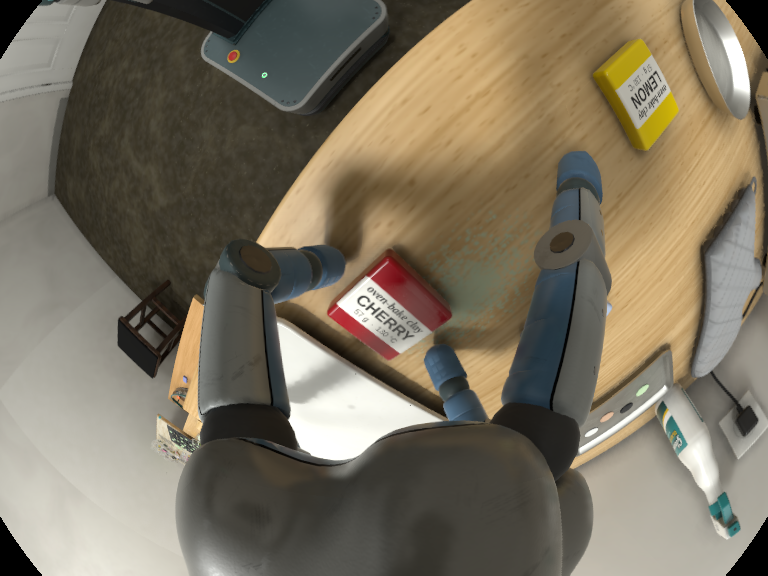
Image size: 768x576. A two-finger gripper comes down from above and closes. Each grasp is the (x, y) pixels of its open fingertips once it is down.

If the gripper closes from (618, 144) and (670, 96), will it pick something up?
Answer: Yes

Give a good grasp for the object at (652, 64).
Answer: [[600, 39], [659, 142]]

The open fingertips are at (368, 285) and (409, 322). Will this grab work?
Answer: No

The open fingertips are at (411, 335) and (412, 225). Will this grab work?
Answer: No

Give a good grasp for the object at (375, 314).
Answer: [[341, 264], [429, 339]]

